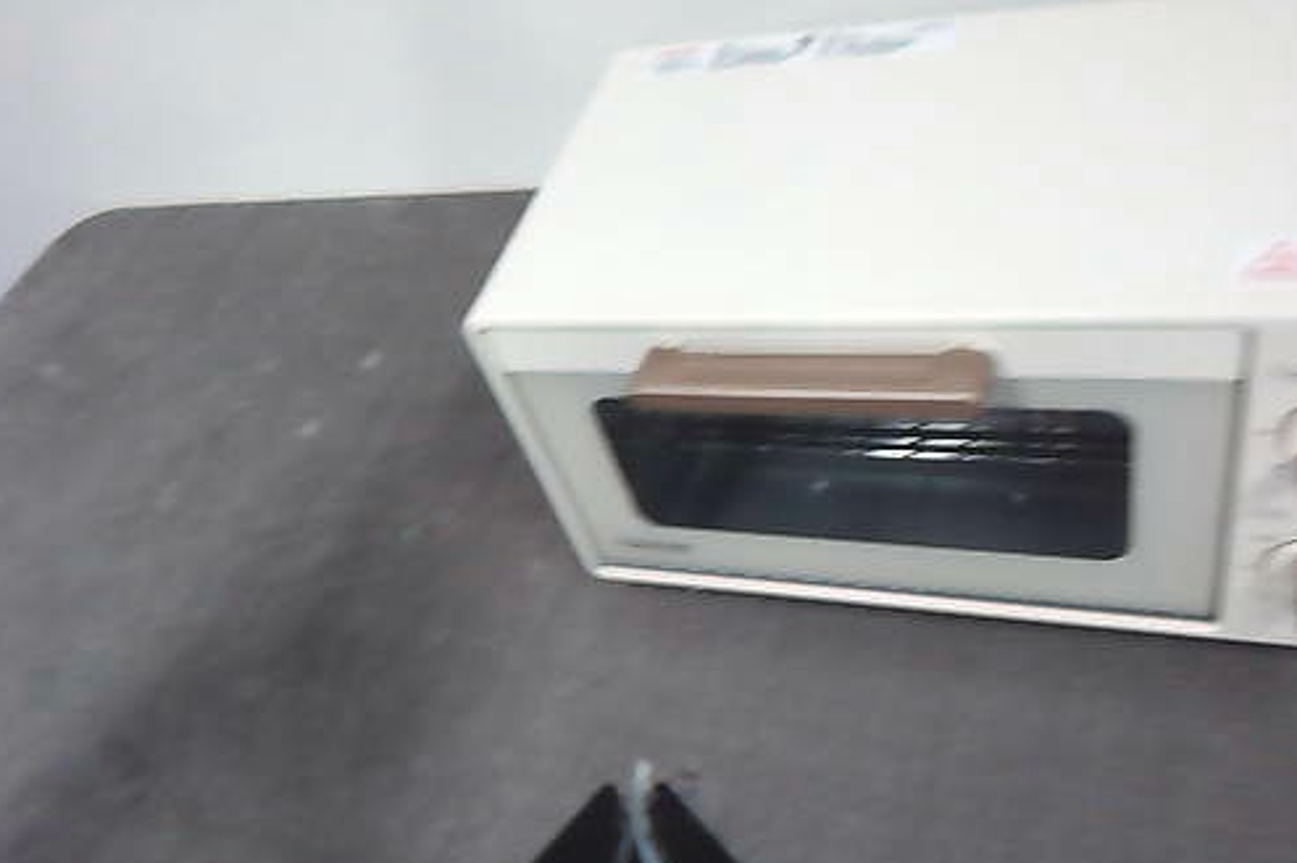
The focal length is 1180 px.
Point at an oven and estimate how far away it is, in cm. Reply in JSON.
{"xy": [974, 311], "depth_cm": 41.4}
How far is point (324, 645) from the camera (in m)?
0.681
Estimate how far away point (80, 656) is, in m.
0.731
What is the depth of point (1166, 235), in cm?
41.0
